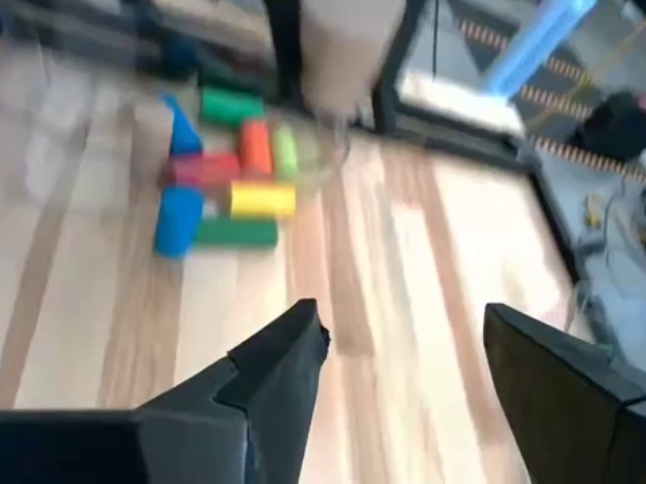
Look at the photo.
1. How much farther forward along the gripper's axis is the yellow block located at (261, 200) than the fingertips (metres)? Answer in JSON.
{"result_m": 0.292}
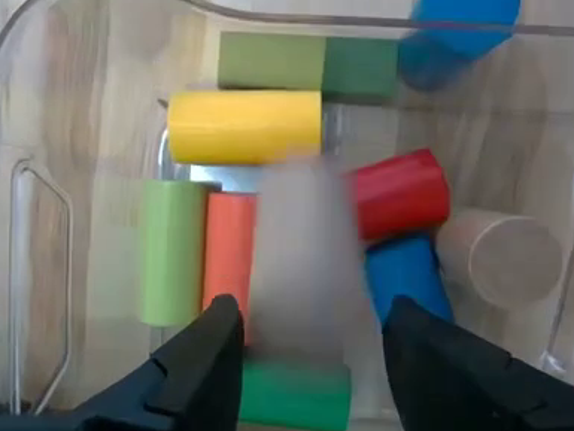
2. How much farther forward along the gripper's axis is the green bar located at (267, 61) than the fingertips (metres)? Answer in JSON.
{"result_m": 0.125}
